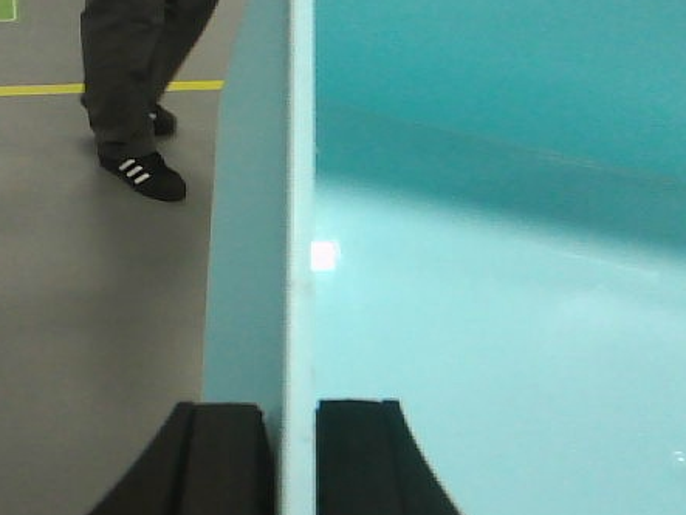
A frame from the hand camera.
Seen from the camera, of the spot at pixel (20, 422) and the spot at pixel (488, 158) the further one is the spot at pixel (20, 422).
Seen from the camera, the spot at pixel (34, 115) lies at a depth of 214 centimeters.
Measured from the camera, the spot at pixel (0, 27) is 259 centimeters away.
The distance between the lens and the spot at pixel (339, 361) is 23 centimeters.
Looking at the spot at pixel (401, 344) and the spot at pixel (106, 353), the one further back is the spot at pixel (106, 353).
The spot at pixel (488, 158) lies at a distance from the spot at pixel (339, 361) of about 10 centimeters.
